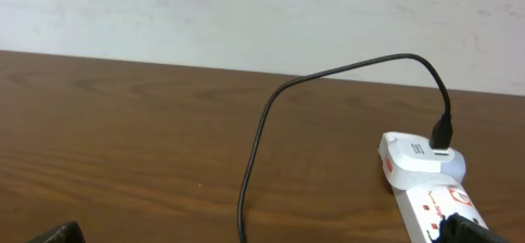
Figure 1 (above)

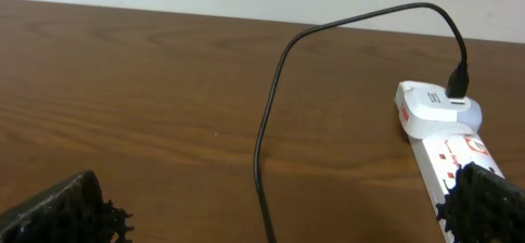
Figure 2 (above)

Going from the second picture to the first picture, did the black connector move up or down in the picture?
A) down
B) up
A)
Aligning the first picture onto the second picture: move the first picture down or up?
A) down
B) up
B)
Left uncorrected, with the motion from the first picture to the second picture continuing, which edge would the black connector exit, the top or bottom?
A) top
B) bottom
A)
